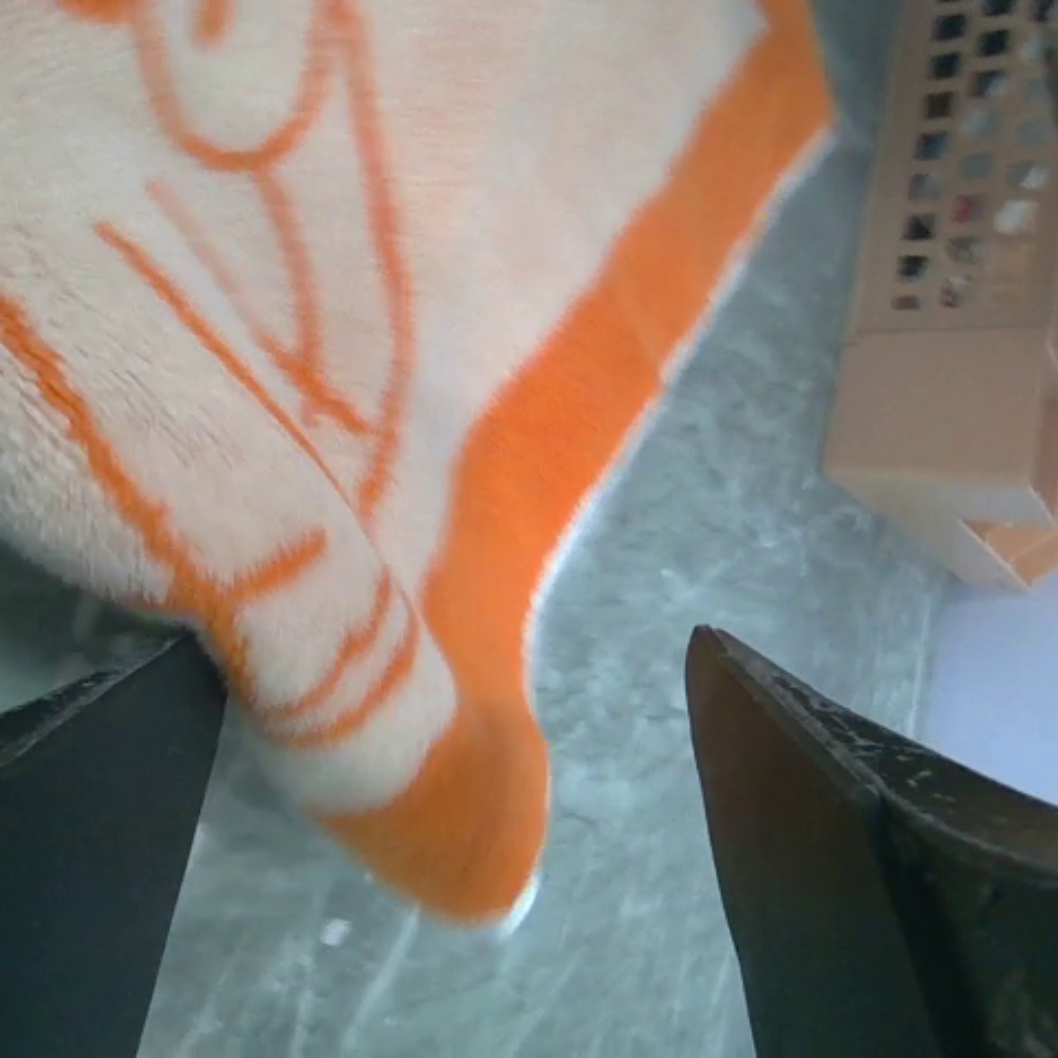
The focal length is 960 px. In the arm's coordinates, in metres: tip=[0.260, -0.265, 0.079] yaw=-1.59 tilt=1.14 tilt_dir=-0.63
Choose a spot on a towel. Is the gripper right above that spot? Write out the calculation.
Towel: pixel (236, 276)
Spot straight below the gripper: (361, 632)
Gap right in the image ≈ -0.007 m
Gap up in the image ≈ 0.062 m
Image right, in the arm's axes = (cos(yaw), sin(yaw)) = (cos(-1.59), sin(-1.59)) = (-0.019, -1.000)
Image up, in the arm's axes = (-sin(yaw), cos(yaw)) = (1.000, -0.019)
Move = gap right × image right + gap up × image up = -0.007 × (-0.019, -1.000) + 0.062 × (1.000, -0.019) = (0.062, 0.006) m
Target = tip + move = (0.260, -0.265) + (0.062, 0.006) = (0.322, -0.259) m
Length of the move = √(0.062² + 0.006²) = 0.062 m
Lined up (within 0.02 m)? 0.062 ≥ 0.02, so no
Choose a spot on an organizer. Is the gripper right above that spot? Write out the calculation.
Organizer: pixel (1028, 292)
Spot straight below the gripper: (361, 632)
Gap right in the image ≈ 0.354 m
Gap up in the image ≈ 0.113 m
Image right, in the arm's axes = (cos(yaw), sin(yaw)) = (cos(-1.59), sin(-1.59)) = (-0.019, -1.000)
Image up, in the arm's axes = (-sin(yaw), cos(yaw)) = (1.000, -0.019)
Move = gap right × image right + gap up × image up = 0.354 × (-0.019, -1.000) + 0.113 × (1.000, -0.019) = (0.106, -0.356) m
Target = tip + move = (0.260, -0.265) + (0.106, -0.356) = (0.366, -0.621) m
Length of the move = √(0.106² + (-0.356)²) = 0.371 m
Lined up (within 0.02 m)? 0.371 ≥ 0.02, so no
